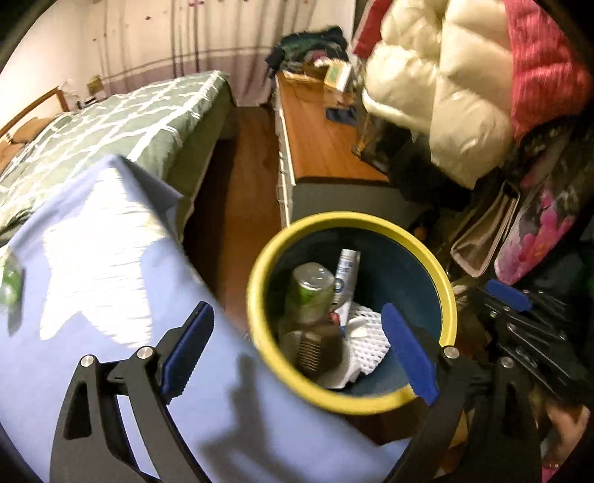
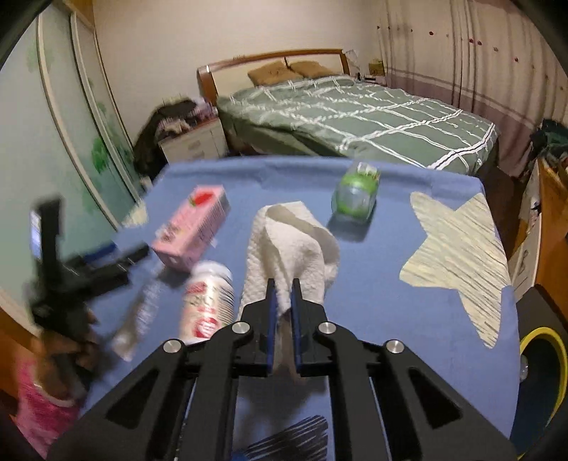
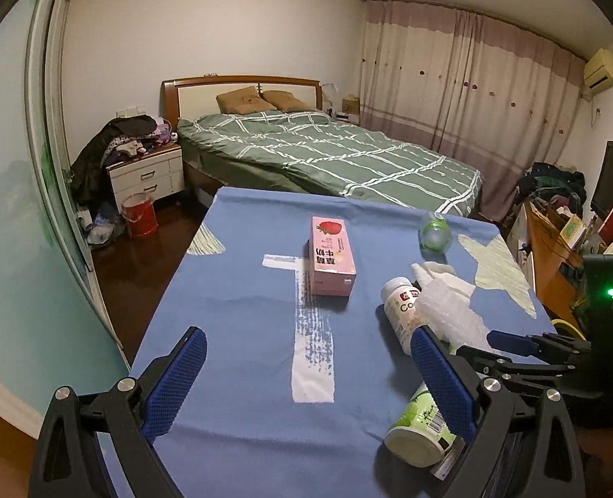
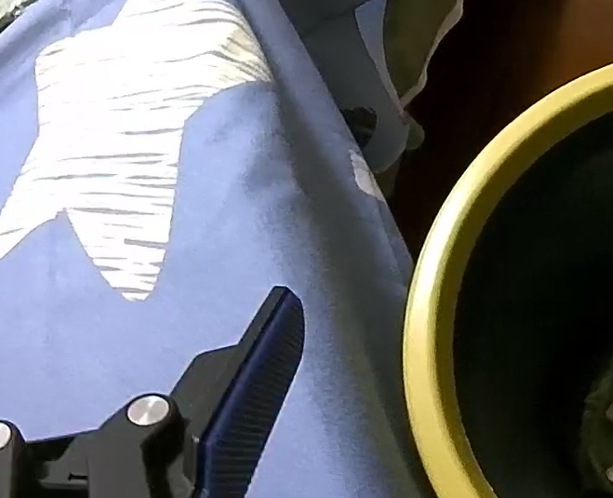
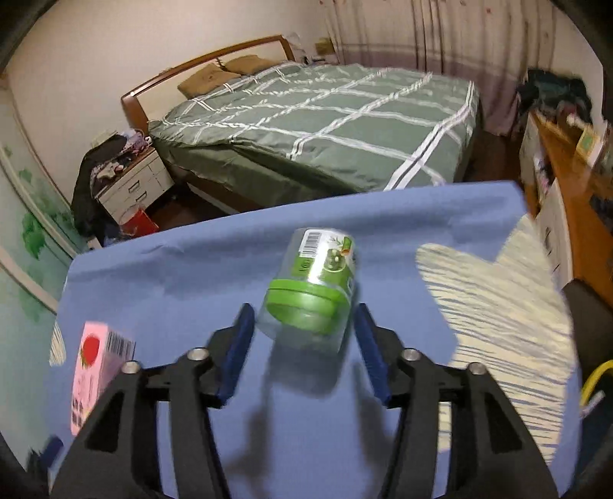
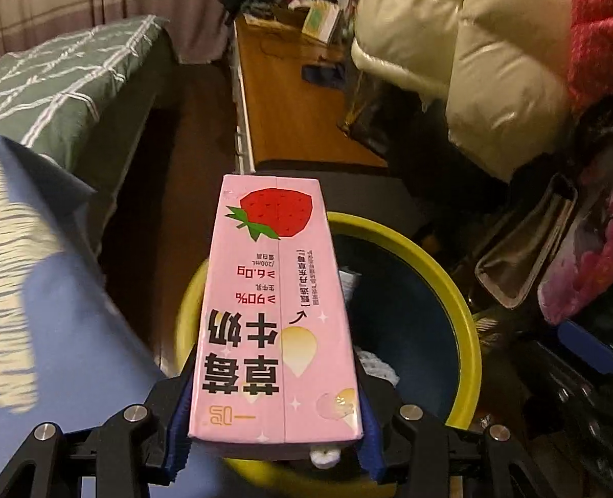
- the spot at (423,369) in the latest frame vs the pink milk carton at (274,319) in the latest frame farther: The spot at (423,369) in the latest frame
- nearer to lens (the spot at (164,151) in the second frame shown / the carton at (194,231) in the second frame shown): The carton at (194,231) in the second frame shown
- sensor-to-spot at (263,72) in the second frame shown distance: 1.80 m
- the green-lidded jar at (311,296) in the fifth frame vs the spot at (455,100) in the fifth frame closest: The green-lidded jar at (311,296) in the fifth frame
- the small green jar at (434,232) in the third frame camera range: 0.40 m
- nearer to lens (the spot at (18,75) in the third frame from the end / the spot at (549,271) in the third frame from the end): The spot at (549,271) in the third frame from the end
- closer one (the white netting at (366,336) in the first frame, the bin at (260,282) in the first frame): The bin
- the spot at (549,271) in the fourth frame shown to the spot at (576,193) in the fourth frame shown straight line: 0.04 m
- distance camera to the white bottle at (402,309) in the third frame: 0.25 m
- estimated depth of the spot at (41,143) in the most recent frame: 0.46 m
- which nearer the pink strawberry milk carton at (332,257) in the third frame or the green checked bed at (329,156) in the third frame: The pink strawberry milk carton
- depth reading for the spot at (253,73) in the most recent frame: 0.81 m
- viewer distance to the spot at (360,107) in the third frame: 3.14 m
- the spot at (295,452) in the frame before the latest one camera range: 0.11 m
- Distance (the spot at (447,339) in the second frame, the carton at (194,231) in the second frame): 0.29 m
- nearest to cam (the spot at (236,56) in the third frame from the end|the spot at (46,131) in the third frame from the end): The spot at (236,56) in the third frame from the end
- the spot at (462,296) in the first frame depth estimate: 0.34 m
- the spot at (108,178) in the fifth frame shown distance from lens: 1.18 m
